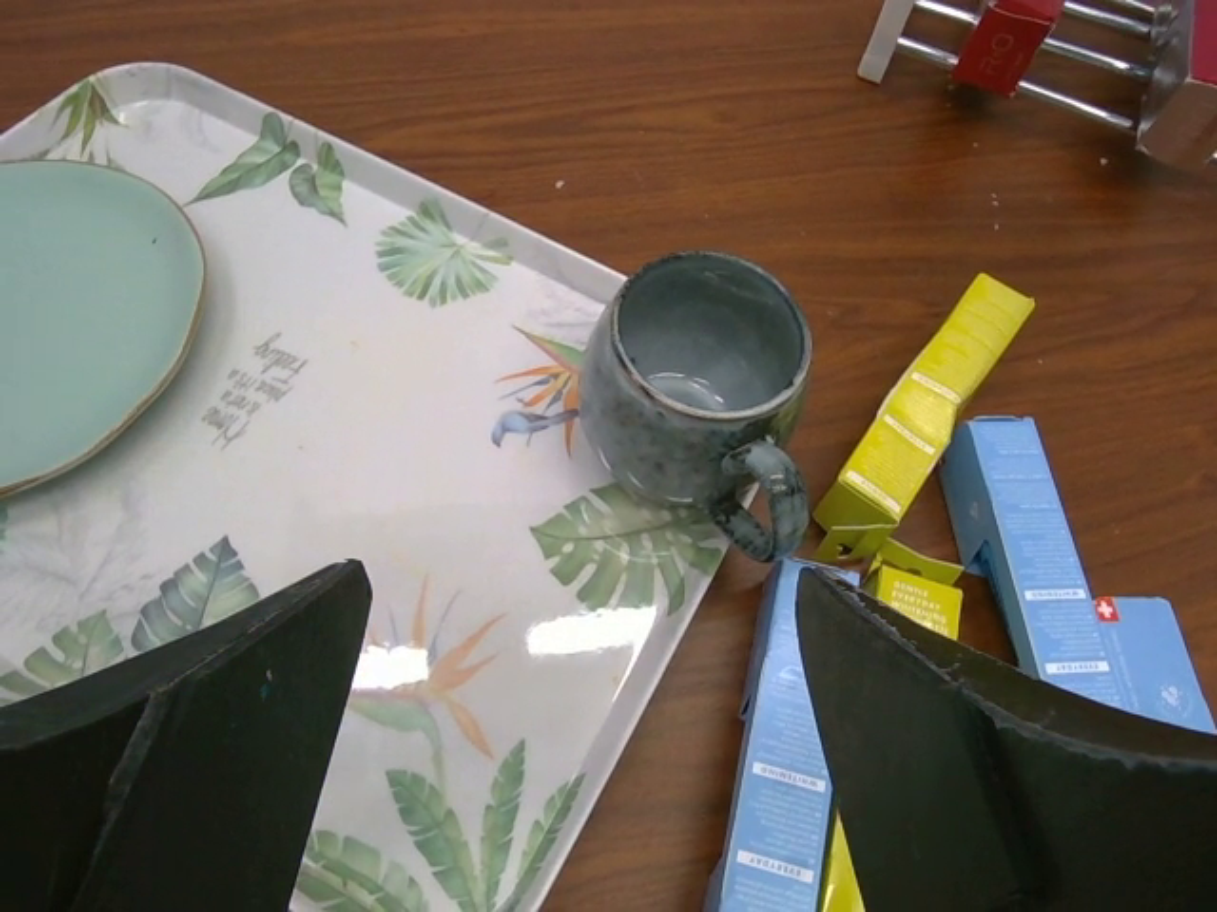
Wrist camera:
**how wide the grey mug near x=695, y=371 is? (in centimeters) A rough figure will do.**
9 centimeters

**Tell me how far into the scene the blue box near x=1003, y=502 sits, measured from the camera. (in centimeters) A rough figure will do.**
33 centimeters

**Range to the rod near x=1075, y=52? (in centimeters) A rough figure will do.**
49 centimeters

